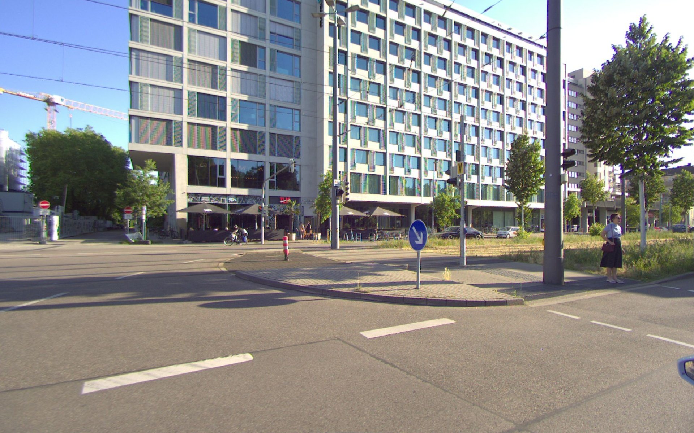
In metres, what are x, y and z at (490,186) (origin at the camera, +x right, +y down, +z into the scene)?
(21.99, -4.87, 55.72)

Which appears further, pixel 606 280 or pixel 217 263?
pixel 217 263

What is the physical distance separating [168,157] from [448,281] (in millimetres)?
39495

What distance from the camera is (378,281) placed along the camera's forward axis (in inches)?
291

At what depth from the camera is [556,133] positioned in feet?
27.7

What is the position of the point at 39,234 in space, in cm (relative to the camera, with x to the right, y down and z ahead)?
(-2639, 128, 3029)

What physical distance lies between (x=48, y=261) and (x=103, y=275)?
511 cm

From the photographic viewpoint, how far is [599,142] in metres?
11.8

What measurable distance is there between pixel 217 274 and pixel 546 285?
775 centimetres

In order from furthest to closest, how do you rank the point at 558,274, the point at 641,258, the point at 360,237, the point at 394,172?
the point at 394,172
the point at 360,237
the point at 641,258
the point at 558,274

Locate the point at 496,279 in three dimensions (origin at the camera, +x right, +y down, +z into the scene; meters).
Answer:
(3.50, 1.39, 8.50)

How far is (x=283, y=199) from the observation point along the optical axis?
135 ft

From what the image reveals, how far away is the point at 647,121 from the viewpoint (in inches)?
432

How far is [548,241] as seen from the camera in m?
8.36

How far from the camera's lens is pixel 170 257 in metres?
12.8

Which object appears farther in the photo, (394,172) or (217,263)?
(394,172)

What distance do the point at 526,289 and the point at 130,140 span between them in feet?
120

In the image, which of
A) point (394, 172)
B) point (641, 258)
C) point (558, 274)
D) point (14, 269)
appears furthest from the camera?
point (394, 172)

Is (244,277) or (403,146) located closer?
(244,277)

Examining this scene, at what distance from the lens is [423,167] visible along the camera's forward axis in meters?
49.1

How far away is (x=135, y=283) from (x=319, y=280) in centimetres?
391

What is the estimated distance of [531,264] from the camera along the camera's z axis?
1100cm

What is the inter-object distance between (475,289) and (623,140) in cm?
849
